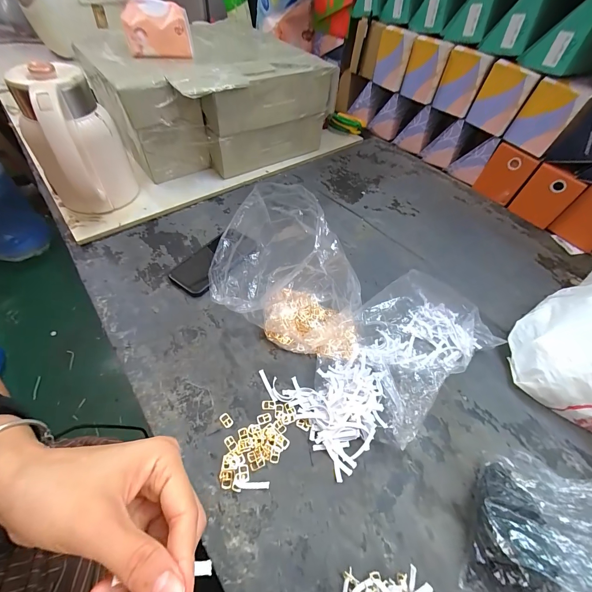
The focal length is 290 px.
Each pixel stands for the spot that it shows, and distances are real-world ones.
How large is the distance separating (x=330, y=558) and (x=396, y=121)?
980mm

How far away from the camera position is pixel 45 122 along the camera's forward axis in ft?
1.388

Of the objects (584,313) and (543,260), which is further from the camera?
(543,260)

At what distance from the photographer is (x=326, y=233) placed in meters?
0.299

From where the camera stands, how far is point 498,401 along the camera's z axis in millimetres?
431

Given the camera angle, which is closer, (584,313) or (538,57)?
(584,313)

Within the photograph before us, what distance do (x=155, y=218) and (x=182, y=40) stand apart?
15.87 inches

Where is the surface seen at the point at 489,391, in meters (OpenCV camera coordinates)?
(0.287, 0.142, 0.439)

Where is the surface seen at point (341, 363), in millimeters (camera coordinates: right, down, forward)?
(66, 101, 432)

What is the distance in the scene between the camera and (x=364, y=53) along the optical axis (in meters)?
0.767

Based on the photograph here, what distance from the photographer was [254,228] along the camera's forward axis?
35.3 centimetres

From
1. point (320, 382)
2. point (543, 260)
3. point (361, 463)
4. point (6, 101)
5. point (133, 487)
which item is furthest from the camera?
point (6, 101)

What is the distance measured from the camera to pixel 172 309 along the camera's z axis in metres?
0.479

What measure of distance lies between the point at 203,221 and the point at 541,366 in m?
0.639

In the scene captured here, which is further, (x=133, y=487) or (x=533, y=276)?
(x=533, y=276)

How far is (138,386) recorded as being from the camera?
1.312 feet

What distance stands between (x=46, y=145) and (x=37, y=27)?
1.267 metres

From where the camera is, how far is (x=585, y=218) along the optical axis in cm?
62.8

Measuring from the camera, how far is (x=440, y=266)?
0.637 metres

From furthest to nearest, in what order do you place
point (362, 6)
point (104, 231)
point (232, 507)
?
point (362, 6) > point (104, 231) > point (232, 507)

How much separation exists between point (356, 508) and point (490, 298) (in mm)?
485

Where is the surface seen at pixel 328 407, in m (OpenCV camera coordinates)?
(0.041, 0.148, 0.385)

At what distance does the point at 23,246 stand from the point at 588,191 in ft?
6.755
